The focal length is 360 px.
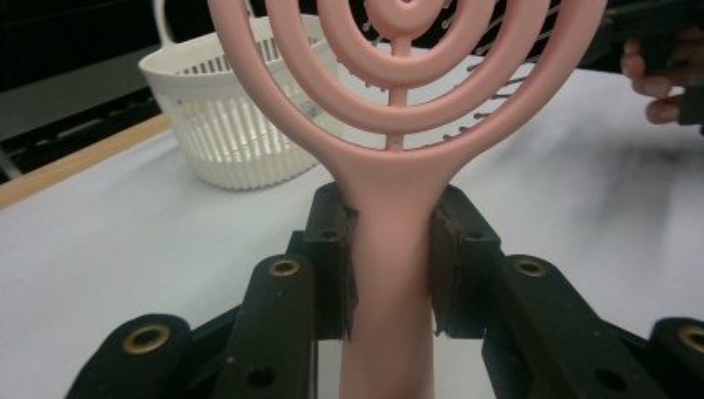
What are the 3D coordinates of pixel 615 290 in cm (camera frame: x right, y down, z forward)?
(15.1, 5.2, 20.5)

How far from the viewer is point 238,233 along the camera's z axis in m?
0.265

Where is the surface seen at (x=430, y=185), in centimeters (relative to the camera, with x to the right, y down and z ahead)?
(1.7, -0.3, 7.8)

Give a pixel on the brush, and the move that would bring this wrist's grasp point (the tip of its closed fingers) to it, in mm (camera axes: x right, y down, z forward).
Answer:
(399, 75), offset (-1, -31, -46)

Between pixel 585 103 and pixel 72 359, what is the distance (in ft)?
1.565

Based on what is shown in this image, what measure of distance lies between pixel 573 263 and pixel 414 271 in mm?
182

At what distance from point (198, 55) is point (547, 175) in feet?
1.011

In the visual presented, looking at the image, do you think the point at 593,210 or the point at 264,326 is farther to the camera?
the point at 593,210

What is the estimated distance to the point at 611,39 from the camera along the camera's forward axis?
24.1 cm

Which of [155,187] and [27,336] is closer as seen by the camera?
[27,336]

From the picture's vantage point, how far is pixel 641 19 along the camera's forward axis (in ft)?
0.755

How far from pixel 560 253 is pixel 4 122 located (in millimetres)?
1796

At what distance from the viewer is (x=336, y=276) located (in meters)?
0.075

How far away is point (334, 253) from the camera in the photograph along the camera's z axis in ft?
0.240

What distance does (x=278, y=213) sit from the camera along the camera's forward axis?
0.916 ft

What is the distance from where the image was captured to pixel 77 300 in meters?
0.228

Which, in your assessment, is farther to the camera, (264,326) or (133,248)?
(133,248)

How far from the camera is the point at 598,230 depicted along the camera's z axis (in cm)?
24.0
